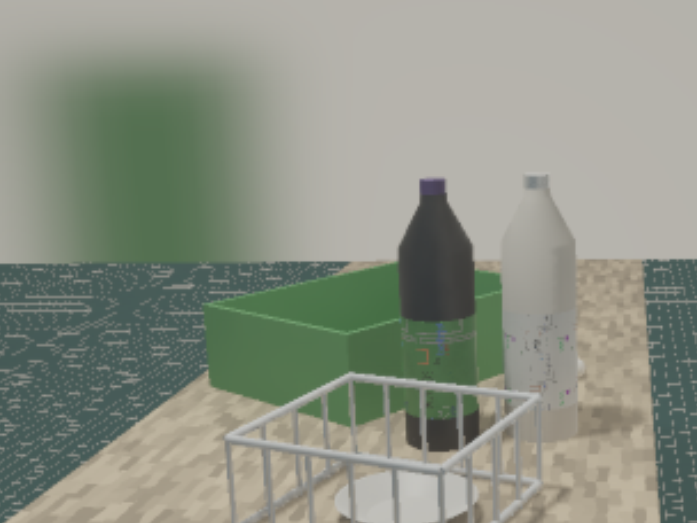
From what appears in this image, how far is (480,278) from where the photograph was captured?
5.507 feet

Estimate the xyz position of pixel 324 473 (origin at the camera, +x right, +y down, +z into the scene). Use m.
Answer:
(-0.026, 0.231, 1.179)

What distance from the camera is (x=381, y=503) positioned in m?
1.099

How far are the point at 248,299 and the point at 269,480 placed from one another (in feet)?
1.958

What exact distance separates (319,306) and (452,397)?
1.596ft

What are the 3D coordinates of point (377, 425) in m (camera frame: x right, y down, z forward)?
(0.036, 0.205, 1.352)

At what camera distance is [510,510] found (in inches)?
41.13

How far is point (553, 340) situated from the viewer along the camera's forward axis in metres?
1.228

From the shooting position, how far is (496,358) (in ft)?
5.007

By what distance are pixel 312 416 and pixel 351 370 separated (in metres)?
0.105

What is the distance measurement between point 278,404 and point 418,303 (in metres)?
0.324

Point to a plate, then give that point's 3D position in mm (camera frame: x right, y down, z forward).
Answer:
(411,501), at (64, 245, 1099)

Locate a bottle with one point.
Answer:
(539, 313)

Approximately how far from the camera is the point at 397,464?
36.83 inches

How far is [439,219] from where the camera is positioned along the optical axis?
1.216 metres

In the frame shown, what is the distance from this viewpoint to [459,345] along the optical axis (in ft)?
4.024
